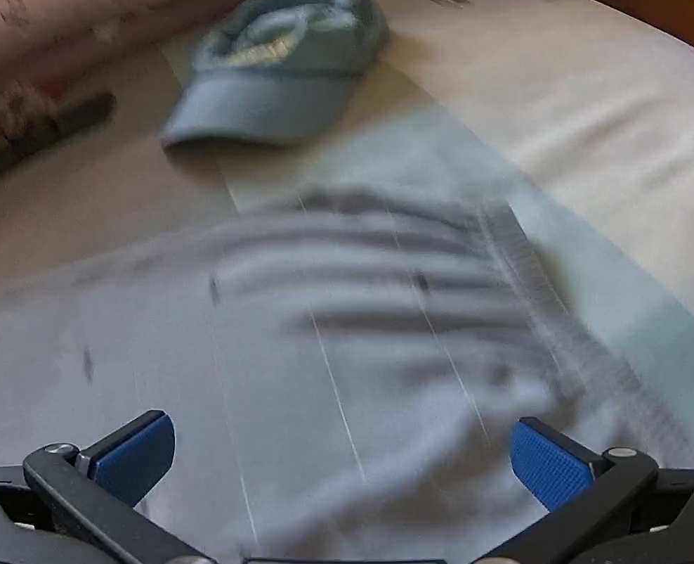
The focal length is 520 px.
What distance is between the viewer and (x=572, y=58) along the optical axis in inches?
16.03

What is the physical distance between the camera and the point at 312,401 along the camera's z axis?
0.741 ft

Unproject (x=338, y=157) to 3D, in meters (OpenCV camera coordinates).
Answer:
(-0.006, -0.085, 0.354)

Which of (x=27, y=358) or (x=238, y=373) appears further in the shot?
(x=27, y=358)

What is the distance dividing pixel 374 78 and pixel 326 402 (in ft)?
1.000

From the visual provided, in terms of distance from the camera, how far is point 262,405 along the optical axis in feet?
0.751

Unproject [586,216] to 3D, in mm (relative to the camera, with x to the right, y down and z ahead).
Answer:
(138, -38, 278)

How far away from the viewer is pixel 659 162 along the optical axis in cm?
29.7

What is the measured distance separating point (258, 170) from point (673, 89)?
345 mm

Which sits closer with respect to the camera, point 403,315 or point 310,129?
point 403,315

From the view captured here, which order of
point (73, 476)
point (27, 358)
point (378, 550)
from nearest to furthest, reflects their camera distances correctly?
point (73, 476), point (378, 550), point (27, 358)

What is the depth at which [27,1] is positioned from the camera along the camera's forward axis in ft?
1.531

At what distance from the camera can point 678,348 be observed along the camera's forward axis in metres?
0.210

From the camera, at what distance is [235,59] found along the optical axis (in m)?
0.405

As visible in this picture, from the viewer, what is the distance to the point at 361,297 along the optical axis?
25.9 centimetres

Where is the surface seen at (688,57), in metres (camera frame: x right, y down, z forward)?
(0.332, -0.221, 0.396)

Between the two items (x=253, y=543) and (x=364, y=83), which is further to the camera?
(x=364, y=83)

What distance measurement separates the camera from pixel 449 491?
0.185 metres

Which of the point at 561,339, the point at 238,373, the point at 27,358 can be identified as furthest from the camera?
the point at 27,358

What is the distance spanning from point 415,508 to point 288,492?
51 mm

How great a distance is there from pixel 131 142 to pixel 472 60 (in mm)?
310

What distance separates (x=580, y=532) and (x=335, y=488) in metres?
0.145

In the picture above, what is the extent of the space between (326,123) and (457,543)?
1.004 ft
